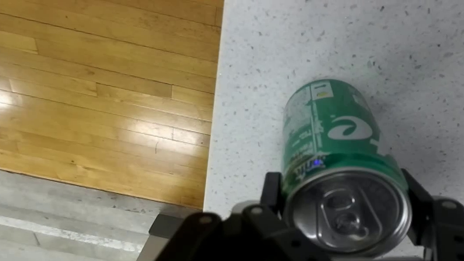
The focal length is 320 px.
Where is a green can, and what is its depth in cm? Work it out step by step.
Position in the image: (344, 187)
Edges: (282, 168), (399, 168)
Apparent span = 399 - 282 = 117 px
True span: about 5.2 cm
Depth = focal length * true span / apparent span = 320 * 5.2 / 117 = 14.2 cm
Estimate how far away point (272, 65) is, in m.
0.207
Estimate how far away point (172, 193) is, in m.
1.424
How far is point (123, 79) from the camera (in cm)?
114.5
